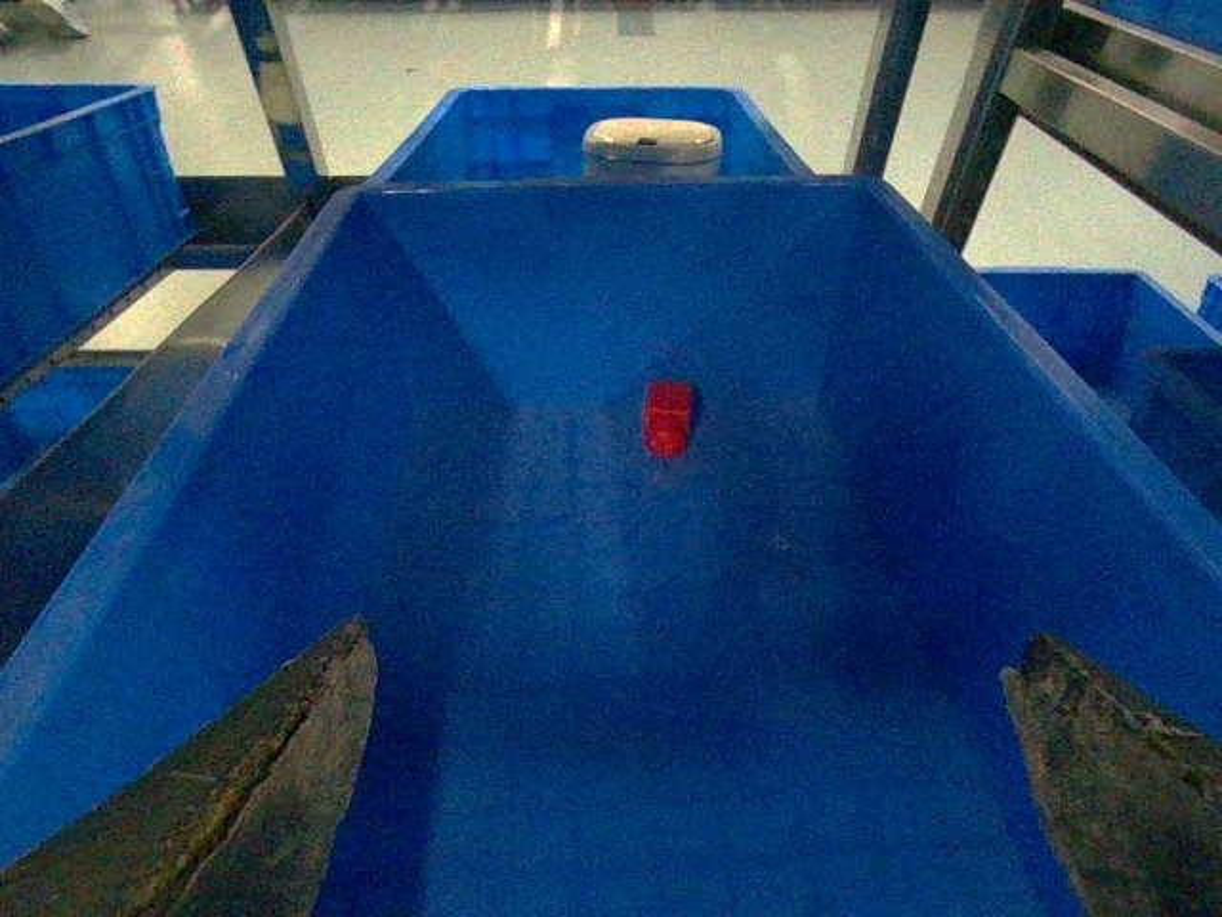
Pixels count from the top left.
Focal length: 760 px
- Teleop here, how wide is the red block seen at x=667, y=415 so I can set the jaws?
- 35 mm
